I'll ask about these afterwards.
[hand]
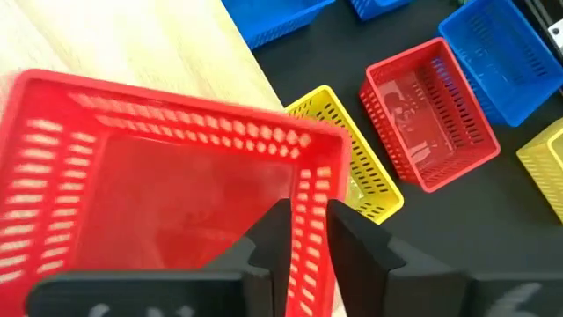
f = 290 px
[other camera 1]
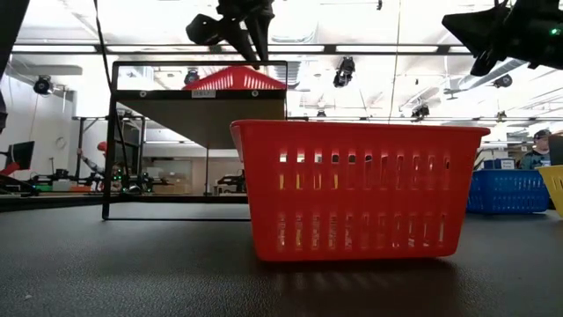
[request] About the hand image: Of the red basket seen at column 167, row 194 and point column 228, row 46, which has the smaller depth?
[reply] red basket seen at column 167, row 194
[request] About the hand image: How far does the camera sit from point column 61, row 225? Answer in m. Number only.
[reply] 0.15
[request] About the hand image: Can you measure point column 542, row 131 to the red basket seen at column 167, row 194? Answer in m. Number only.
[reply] 0.52
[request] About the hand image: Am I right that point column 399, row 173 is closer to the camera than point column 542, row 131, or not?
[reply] yes
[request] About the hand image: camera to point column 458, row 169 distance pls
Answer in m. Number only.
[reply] 0.33
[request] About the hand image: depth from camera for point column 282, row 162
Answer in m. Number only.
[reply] 0.18
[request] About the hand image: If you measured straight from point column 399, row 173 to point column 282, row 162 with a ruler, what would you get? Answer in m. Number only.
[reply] 0.23
